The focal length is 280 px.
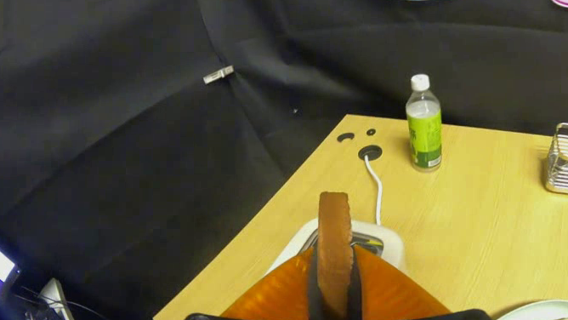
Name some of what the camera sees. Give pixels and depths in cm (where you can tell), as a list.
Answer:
- wooden table (491, 220): 35.6 cm
- wire holder (566, 159)
- white toaster (381, 239): 24.0 cm
- green-labelled bottle (424, 125): 43.9 cm

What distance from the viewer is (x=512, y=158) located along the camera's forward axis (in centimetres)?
42.9

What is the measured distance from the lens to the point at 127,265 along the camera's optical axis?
2.324 feet

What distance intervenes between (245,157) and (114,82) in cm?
51.1

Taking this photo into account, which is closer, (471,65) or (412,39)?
(471,65)

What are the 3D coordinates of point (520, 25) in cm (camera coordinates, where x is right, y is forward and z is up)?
(44.6, 32.9, 29.8)

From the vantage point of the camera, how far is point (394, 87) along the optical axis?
25.08 inches

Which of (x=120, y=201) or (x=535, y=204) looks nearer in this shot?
(x=535, y=204)

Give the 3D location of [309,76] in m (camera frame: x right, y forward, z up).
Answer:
(0.067, 0.778, 0.279)

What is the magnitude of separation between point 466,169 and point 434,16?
14.82 inches

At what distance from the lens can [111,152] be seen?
2.177ft

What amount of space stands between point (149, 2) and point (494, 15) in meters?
0.89

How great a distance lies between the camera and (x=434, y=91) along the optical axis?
574 mm

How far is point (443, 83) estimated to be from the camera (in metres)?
0.54

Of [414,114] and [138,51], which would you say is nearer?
[414,114]

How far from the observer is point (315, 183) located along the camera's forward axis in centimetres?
61.4

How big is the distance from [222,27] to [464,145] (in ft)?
2.56

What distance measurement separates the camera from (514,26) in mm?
343
